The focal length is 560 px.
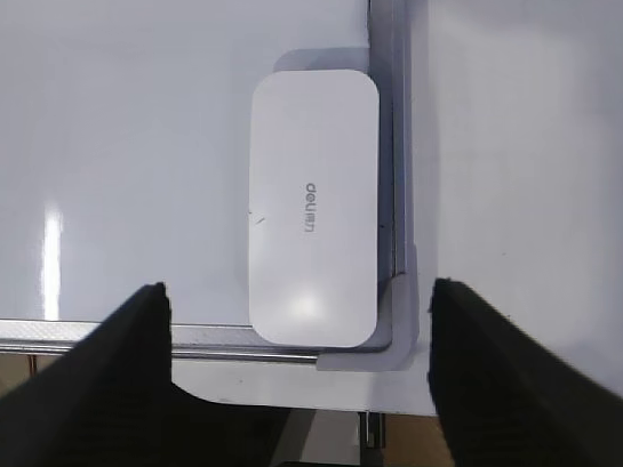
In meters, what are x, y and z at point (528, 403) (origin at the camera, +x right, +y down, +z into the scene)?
(0.029, 0.023, 0.077)

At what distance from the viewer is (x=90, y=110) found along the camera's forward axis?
0.31 m

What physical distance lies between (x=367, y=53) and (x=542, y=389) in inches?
9.35

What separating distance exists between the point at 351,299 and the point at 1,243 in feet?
0.67

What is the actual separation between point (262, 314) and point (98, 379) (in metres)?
0.19

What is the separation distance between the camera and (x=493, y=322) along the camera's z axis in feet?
0.33

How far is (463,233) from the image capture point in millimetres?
291

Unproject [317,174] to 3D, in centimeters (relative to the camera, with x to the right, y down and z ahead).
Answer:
(0.3, -2.8, 26.1)

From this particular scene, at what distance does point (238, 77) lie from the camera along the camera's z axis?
11.75 inches

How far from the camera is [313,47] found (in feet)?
0.96

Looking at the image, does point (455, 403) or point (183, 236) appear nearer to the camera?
point (455, 403)

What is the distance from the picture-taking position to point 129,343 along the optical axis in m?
0.10

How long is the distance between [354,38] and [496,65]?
74mm

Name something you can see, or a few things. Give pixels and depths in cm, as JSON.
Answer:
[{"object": "eraser", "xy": [313, 208], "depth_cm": 26.1}]

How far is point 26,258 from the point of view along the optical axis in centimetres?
31.9

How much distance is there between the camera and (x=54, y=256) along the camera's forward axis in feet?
1.04

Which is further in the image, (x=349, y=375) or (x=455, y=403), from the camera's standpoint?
(x=349, y=375)
